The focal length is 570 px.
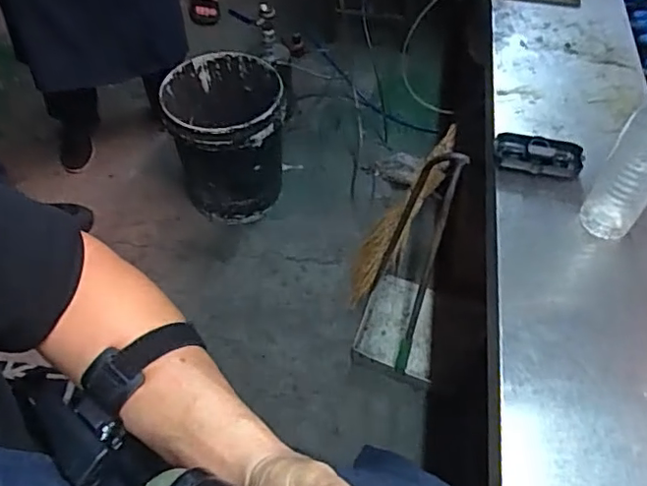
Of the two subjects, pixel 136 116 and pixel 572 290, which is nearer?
pixel 572 290

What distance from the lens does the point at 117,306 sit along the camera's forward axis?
393mm

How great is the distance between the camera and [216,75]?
1.563 meters

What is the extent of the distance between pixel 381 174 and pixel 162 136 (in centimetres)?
71.3

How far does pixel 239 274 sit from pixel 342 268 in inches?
11.21

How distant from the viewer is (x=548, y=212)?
2.386 feet

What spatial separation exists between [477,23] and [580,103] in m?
1.207

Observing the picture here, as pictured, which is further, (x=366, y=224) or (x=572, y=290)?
(x=366, y=224)

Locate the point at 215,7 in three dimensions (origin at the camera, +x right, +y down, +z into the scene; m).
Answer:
(-0.425, -0.929, 2.254)

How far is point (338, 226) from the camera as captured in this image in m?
1.654

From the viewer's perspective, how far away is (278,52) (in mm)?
1725

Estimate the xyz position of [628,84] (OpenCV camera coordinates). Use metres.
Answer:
(0.462, -0.240, 0.864)

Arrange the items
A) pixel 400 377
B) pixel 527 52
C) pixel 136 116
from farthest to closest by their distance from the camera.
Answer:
pixel 136 116 > pixel 400 377 > pixel 527 52

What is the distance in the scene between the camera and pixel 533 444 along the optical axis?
553 mm

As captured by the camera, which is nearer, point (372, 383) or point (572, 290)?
point (572, 290)

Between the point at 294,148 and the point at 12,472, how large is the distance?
5.272 feet

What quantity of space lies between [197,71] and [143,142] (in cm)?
42.4

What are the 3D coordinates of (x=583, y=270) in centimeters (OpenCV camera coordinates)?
(31.4, 3.3, 69.0)

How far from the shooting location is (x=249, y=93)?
5.215ft

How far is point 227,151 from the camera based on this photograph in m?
1.408

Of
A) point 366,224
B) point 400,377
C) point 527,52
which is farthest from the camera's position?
point 366,224

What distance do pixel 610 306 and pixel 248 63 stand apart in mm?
1162

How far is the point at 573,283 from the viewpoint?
0.677 m
